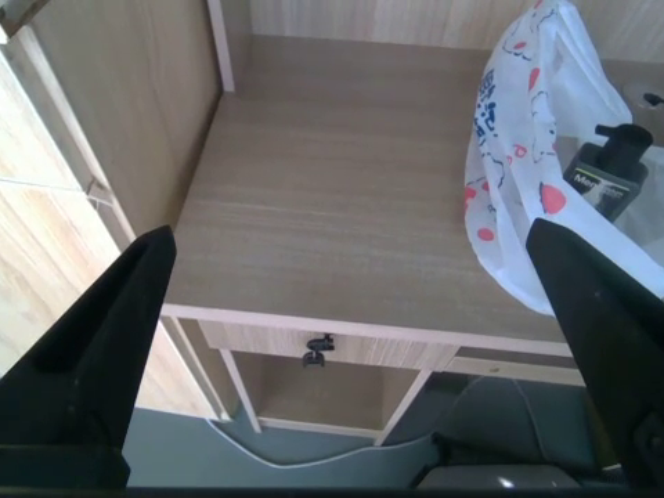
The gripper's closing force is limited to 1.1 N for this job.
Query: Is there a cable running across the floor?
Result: Yes, a light-coloured cable runs along the floor.
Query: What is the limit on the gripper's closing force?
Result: 1.1 N
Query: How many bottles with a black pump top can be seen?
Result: There is one bottle with a black pump top.
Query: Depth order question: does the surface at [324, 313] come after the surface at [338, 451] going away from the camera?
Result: No.
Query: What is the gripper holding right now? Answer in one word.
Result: Nothing
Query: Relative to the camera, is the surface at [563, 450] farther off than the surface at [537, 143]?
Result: Yes.
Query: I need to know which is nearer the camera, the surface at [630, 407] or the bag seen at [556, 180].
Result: surface at [630, 407]
